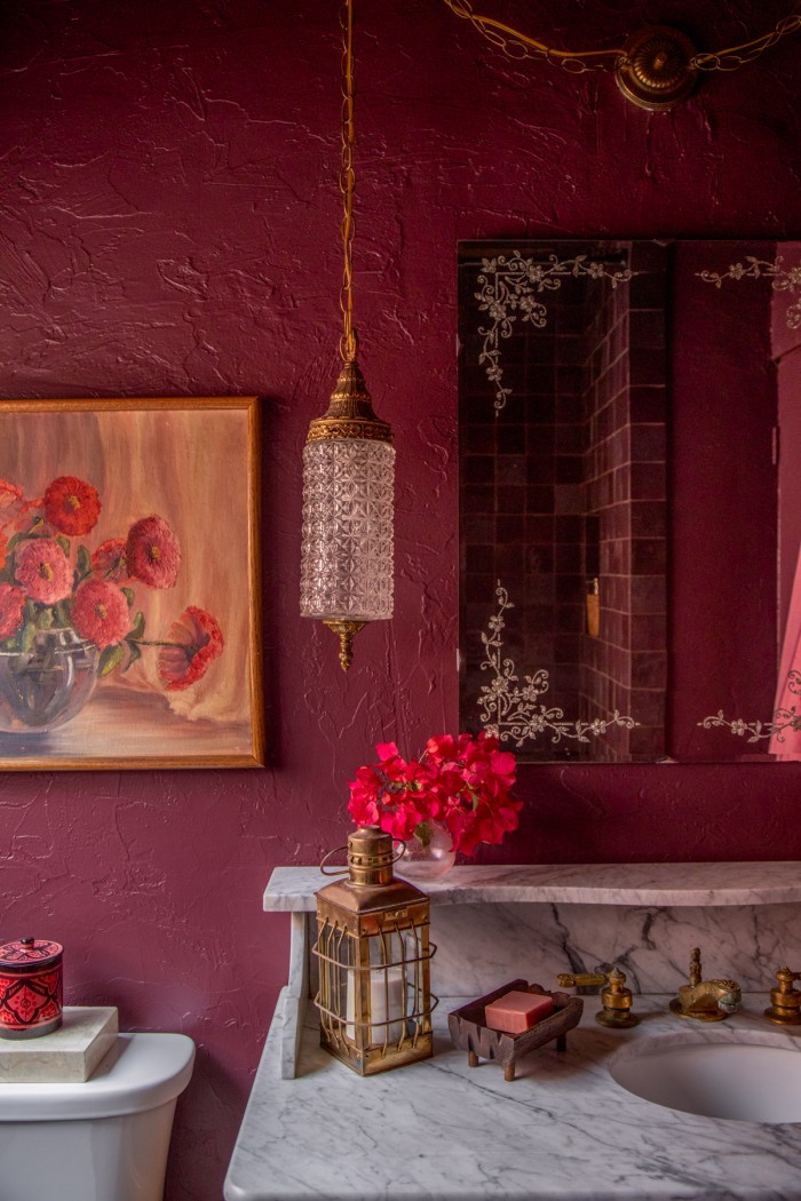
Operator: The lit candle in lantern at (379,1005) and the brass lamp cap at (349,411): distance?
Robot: Looks like 0.68 meters.
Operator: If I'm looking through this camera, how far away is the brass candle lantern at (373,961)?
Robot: That's 1.52 meters.
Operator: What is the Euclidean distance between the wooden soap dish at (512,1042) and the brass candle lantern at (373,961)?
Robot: My estimate is 0.19 meters.
